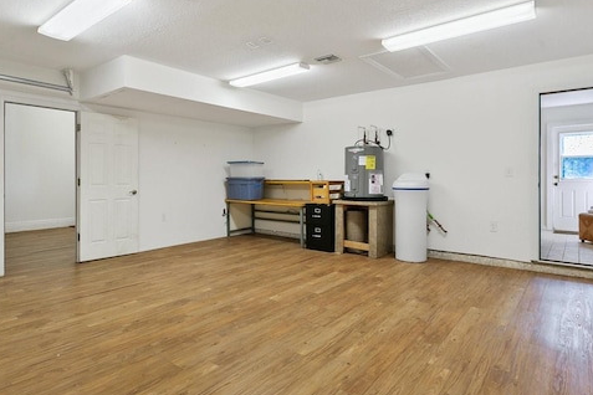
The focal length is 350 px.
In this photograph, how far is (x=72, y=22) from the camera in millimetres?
2784

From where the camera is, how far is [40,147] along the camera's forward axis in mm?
7506

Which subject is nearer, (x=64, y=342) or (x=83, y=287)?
(x=64, y=342)

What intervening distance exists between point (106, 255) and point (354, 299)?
361 centimetres

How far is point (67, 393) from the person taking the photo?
1.85 m

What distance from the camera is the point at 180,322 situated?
9.09ft

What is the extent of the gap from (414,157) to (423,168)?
0.69 feet

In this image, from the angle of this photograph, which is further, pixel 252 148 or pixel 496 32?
pixel 252 148

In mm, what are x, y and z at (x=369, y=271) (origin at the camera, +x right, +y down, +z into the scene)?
(860, 877, 4356)

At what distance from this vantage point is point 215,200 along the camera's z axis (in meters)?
6.54

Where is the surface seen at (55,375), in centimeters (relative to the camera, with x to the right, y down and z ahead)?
(-141, 104, 201)

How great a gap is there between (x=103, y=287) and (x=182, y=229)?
7.83ft

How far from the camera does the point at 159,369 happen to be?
210cm

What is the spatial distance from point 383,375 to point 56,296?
3075 mm

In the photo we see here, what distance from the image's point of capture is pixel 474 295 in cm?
358

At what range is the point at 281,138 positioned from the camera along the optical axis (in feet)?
22.4

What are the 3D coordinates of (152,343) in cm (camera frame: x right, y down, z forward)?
(-100, 100, 242)

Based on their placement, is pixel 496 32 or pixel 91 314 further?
pixel 496 32

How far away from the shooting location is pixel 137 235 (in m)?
5.27

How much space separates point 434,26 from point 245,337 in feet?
10.1

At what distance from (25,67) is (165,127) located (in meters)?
2.05

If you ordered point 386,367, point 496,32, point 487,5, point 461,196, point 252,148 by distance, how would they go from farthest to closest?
point 252,148 > point 461,196 > point 496,32 > point 487,5 > point 386,367

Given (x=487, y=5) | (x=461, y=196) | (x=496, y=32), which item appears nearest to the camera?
(x=487, y=5)
